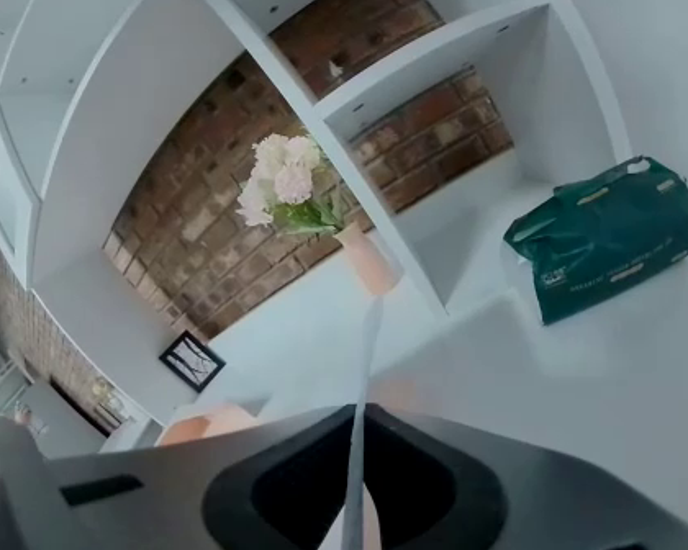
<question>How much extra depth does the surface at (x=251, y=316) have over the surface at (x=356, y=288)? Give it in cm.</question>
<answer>9.7 cm.</answer>
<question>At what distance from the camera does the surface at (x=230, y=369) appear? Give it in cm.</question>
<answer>62.5 cm.</answer>
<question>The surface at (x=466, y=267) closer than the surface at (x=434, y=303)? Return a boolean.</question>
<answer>False</answer>
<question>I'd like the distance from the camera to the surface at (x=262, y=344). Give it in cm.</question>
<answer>61.3 cm.</answer>
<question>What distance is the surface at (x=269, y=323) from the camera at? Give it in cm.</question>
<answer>59.7 cm.</answer>
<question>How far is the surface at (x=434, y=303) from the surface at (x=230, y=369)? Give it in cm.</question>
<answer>59.1 cm.</answer>
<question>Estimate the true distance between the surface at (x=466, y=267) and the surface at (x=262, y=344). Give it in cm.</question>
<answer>51.5 cm.</answer>
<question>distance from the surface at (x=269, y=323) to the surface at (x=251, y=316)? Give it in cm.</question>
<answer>5.1 cm.</answer>
